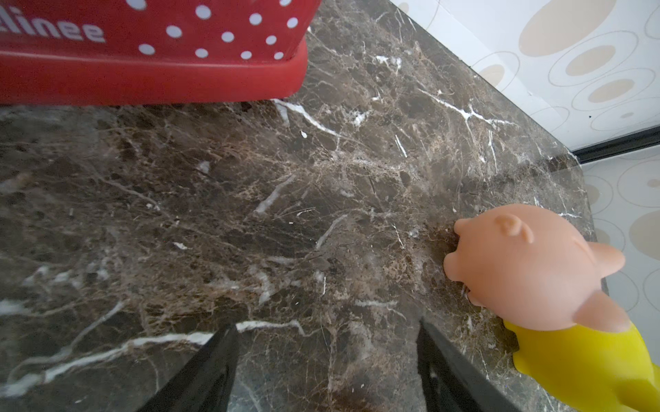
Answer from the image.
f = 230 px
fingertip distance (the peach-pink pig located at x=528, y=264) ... 19.4 cm
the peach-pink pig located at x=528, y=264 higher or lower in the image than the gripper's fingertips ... higher
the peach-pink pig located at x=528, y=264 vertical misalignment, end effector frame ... down by 3.9 cm
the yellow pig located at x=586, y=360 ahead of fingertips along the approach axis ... 7.4 cm
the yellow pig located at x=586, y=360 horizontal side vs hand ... right
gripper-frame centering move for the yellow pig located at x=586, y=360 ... right by 25.3 cm, down by 13.9 cm
